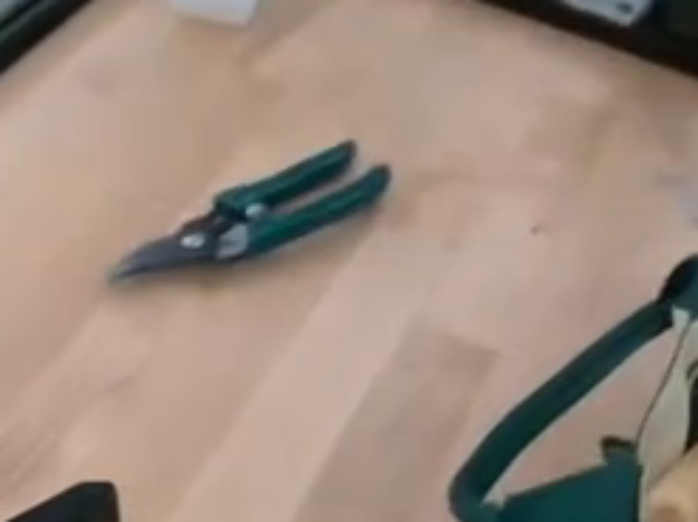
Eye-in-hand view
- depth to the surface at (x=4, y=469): 40 centimeters.
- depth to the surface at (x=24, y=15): 59 centimeters.
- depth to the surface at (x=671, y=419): 27 centimeters.
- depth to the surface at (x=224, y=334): 46 centimeters.
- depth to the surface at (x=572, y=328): 48 centimeters.
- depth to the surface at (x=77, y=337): 45 centimeters.
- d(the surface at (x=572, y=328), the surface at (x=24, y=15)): 39 centimeters.
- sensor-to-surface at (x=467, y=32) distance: 65 centimeters.
